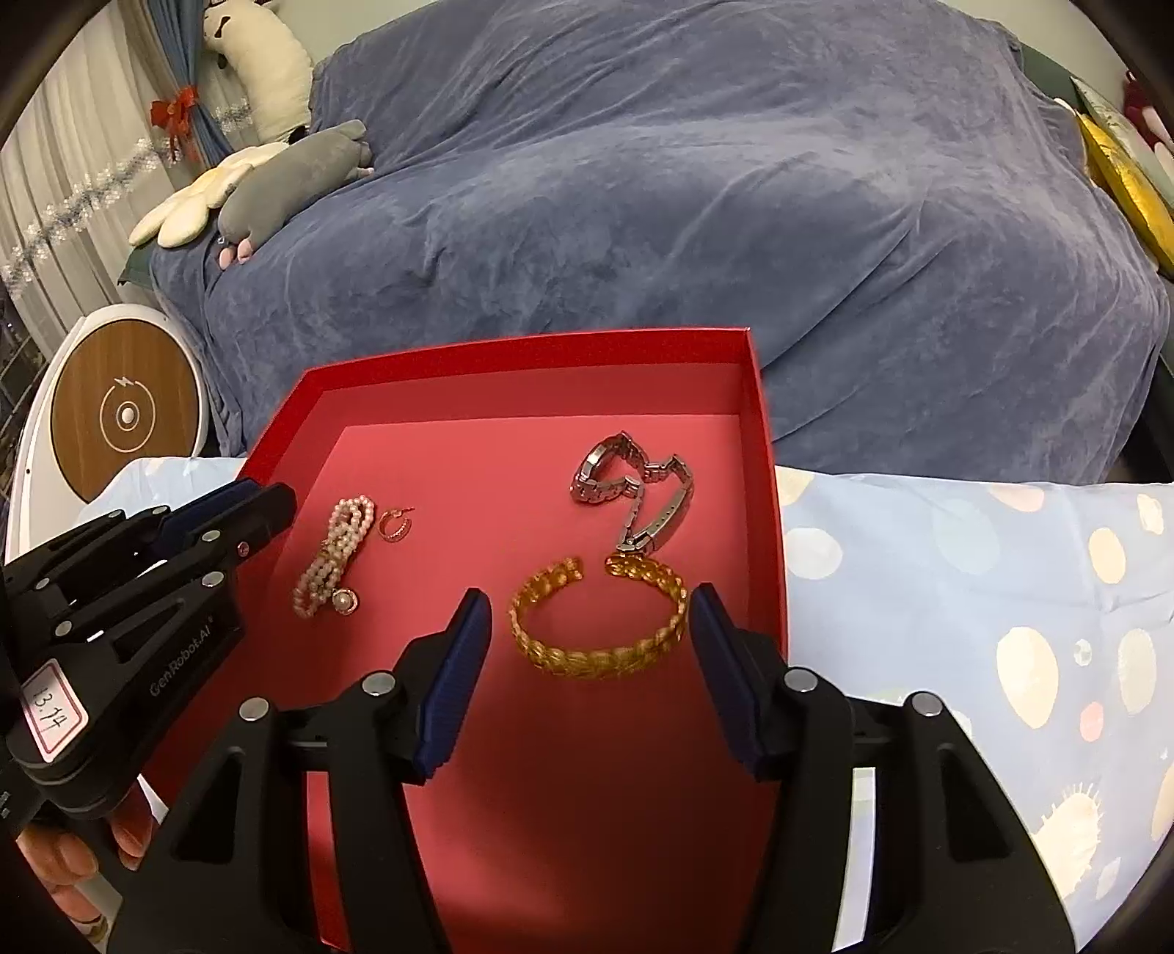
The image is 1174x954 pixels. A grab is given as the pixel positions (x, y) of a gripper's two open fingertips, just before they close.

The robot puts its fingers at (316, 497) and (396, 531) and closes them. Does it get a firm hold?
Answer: No

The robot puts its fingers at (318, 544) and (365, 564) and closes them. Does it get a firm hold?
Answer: Yes

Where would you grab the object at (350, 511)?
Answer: [[315, 551], [365, 567]]

